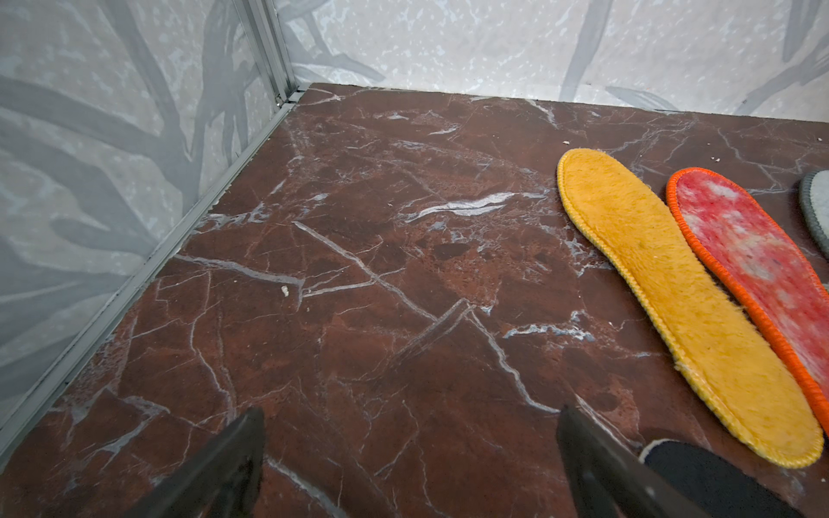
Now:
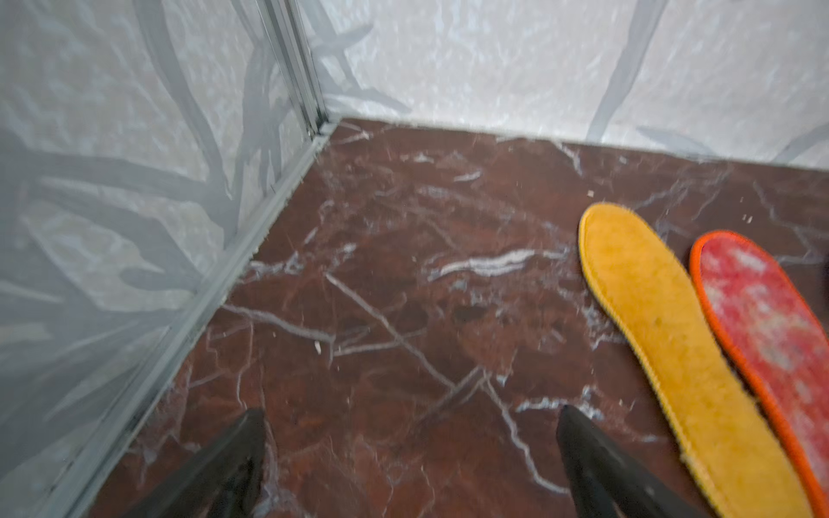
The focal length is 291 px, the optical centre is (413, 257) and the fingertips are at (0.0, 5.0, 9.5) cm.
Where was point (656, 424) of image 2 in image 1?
[648, 340]
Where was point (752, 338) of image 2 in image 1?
[732, 255]
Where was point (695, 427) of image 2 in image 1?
[687, 336]
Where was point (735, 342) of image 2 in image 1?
[717, 259]
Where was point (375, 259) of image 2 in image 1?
[348, 206]
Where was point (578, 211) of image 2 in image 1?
[555, 157]
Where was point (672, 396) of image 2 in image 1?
[661, 309]
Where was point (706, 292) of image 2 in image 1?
[684, 218]
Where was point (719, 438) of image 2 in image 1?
[711, 343]
